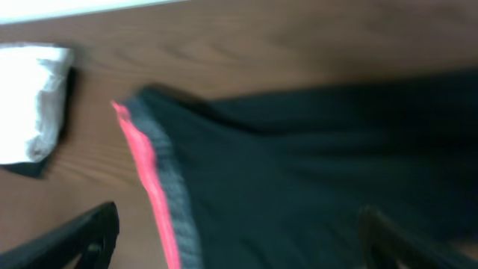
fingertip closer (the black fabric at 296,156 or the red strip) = black fabric
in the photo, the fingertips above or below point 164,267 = above
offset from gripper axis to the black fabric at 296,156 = 82 mm to the right, 100 mm down
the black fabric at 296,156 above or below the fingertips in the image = above
